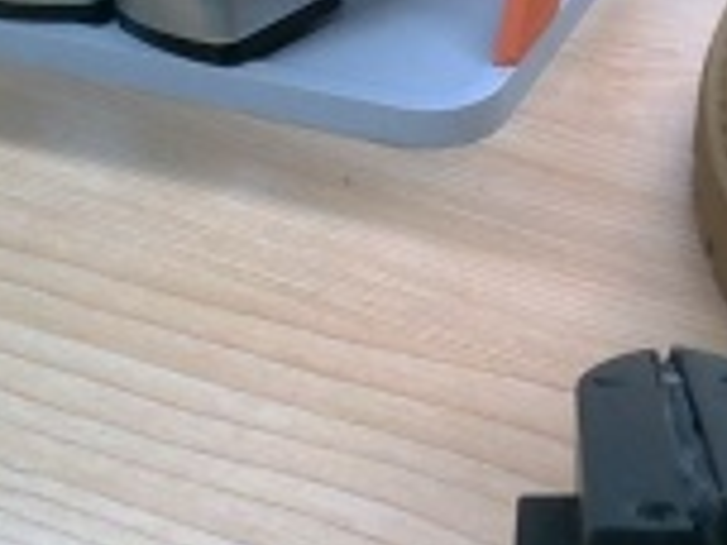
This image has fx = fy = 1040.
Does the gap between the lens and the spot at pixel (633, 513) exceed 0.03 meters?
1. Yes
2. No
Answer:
1.
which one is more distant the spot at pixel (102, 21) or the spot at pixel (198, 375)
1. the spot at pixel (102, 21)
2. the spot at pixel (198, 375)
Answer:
1.
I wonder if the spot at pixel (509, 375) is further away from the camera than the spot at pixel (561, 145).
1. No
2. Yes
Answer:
1.
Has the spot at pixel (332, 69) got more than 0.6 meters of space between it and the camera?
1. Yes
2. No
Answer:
2.
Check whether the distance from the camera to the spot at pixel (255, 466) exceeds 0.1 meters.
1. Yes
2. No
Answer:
1.
